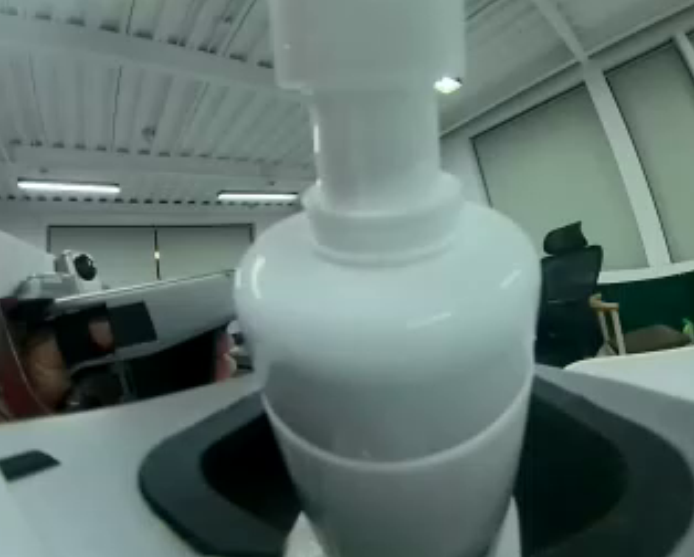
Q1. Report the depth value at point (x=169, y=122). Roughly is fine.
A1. about 3.2 m

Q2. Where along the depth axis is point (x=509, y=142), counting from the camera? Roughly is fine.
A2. about 3.5 m

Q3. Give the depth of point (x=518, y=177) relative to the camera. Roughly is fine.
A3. about 3.5 m

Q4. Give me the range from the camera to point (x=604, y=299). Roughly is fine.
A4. about 2.2 m

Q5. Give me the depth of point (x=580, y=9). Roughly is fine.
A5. about 1.8 m

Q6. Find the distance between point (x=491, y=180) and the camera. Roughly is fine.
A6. about 3.7 m

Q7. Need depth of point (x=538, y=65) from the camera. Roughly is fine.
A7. about 2.6 m

